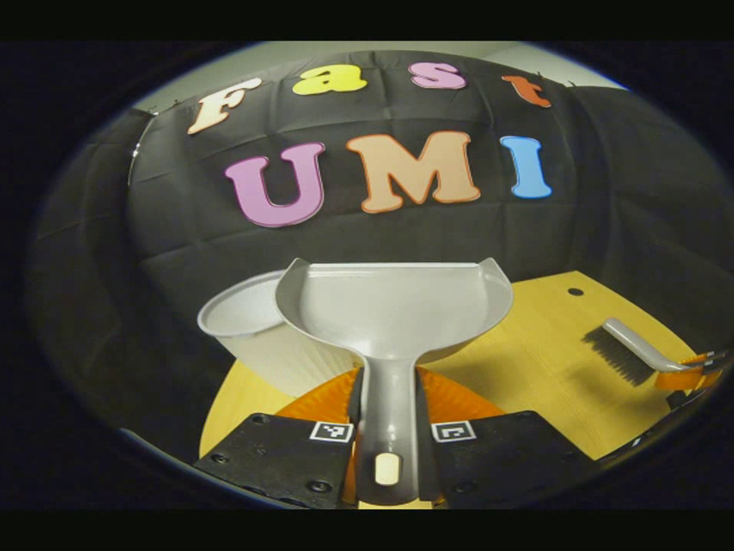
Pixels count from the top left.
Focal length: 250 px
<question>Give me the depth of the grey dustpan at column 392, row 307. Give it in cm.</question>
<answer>About 20 cm.</answer>
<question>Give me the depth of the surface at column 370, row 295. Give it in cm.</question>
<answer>About 21 cm.</answer>
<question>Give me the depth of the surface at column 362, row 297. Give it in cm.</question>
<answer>About 21 cm.</answer>
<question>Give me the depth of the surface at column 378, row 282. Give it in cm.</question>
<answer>About 22 cm.</answer>
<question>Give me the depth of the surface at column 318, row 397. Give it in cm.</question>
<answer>About 10 cm.</answer>
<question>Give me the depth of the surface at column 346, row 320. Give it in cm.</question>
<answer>About 20 cm.</answer>
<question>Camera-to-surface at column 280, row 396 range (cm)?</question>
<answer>About 46 cm.</answer>
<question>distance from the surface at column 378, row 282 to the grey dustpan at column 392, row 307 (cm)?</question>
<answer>About 3 cm.</answer>
